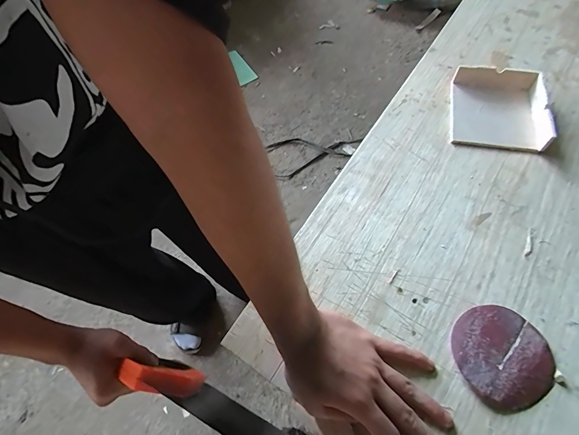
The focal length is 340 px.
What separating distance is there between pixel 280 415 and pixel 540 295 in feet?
2.789

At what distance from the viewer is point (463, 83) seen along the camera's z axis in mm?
510

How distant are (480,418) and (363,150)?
333 mm

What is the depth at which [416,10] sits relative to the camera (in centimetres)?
178.3

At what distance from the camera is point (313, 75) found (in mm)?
1658

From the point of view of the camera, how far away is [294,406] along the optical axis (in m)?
1.009

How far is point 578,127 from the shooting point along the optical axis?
478 millimetres

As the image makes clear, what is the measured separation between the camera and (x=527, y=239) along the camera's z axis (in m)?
0.404

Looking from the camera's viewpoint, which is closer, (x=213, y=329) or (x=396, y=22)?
(x=213, y=329)

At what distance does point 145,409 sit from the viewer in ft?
3.309

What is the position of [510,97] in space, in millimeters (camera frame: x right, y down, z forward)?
(324, -176, 499)

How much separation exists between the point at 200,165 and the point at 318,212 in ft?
0.878

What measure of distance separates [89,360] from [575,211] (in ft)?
1.978

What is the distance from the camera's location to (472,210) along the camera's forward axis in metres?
0.428

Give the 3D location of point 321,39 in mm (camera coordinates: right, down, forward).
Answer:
(159, -893, 1704)

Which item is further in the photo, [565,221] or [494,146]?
[494,146]

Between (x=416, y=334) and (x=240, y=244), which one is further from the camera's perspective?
(x=416, y=334)

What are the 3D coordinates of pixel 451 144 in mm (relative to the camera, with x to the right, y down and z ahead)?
(225, -101, 472)

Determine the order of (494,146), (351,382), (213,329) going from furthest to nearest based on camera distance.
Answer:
(213,329), (494,146), (351,382)

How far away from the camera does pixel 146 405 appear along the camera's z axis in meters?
1.013

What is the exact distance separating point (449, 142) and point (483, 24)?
0.275 metres

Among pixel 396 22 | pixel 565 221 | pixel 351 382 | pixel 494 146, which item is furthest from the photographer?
pixel 396 22

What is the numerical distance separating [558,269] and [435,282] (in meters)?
0.141
